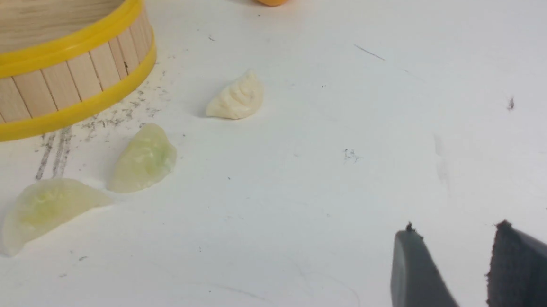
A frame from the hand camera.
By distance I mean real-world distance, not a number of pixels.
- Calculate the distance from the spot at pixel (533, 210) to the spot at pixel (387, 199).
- 9 centimetres.
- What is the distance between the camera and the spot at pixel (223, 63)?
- 42 centimetres.
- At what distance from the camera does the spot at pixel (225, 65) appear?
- 41 centimetres.
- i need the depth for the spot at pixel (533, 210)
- 27 centimetres.
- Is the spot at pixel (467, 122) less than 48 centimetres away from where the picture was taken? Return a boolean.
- True
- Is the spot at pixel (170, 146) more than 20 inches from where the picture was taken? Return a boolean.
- False
